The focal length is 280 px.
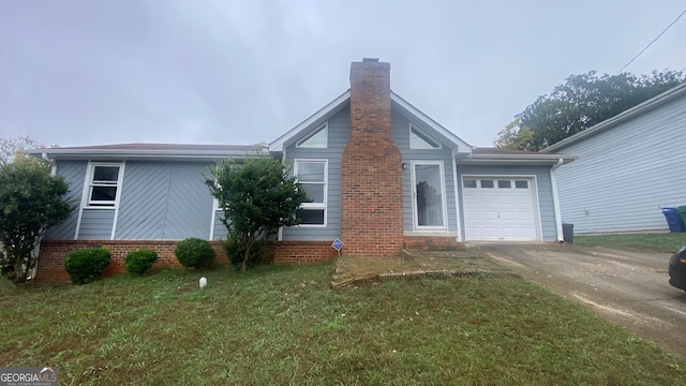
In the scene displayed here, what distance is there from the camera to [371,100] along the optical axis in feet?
26.4

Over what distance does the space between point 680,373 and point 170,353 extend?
4.83 metres

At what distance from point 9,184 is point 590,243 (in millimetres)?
17025

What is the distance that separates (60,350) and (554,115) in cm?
3457

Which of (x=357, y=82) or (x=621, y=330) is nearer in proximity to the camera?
(x=621, y=330)

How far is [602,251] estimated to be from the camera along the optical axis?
792 cm

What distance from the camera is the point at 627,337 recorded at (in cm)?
300

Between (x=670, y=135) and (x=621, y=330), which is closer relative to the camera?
(x=621, y=330)

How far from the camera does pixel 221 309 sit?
4.33 metres

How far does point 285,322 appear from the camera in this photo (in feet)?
11.9

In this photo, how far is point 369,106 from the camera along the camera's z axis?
802cm

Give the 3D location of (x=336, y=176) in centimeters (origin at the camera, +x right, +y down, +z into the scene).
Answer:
(-21, -49, 827)

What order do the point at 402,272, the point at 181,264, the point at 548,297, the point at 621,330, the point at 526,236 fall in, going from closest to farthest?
the point at 621,330
the point at 548,297
the point at 402,272
the point at 181,264
the point at 526,236

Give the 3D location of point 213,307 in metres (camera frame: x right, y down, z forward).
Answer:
(-2.05, 1.81, 4.45)

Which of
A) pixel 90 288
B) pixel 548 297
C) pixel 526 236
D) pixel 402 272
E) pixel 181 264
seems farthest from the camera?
pixel 526 236

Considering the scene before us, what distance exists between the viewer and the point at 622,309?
12.7 feet

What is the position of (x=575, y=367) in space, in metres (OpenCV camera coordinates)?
(2.08, 1.56, 2.51)

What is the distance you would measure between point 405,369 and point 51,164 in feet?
37.9

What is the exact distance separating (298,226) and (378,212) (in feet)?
7.68

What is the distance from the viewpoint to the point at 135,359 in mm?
2930

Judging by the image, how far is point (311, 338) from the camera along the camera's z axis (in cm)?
316

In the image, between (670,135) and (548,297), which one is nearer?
(548,297)

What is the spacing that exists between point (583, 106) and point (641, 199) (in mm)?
19080
